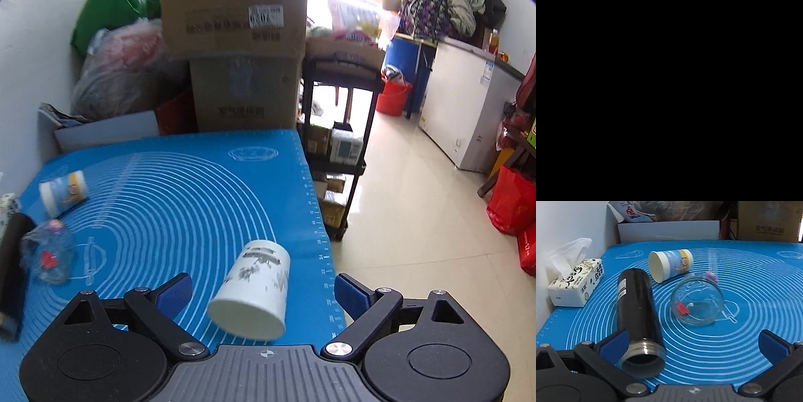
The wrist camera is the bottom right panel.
**Question:** Who is nearer to the camera, the black flask at pixel 637,304 or the white-and-blue paper cup at pixel 670,264? Answer in a sentence.
**Answer:** In this photo, of the black flask at pixel 637,304 and the white-and-blue paper cup at pixel 670,264, the one closer to the camera is the black flask.

**Question:** How much does the white-and-blue paper cup at pixel 670,264 measure along its longest side? A rough figure will do. Answer in a sentence.
**Answer:** At full length, the white-and-blue paper cup at pixel 670,264 measures close to 4 inches.

**Question:** For my lab report, what is the width of the white-and-blue paper cup at pixel 670,264? A rough figure will do. Answer in a sentence.
**Answer:** The span of the white-and-blue paper cup at pixel 670,264 from edge to edge is 2 inches.

**Question:** From the black flask at pixel 637,304, how far is the white-and-blue paper cup at pixel 670,264? A rough figure will do. Answer in a sentence.
**Answer:** Measured in 3D, the distance from the black flask at pixel 637,304 to the white-and-blue paper cup at pixel 670,264 is 6 inches.

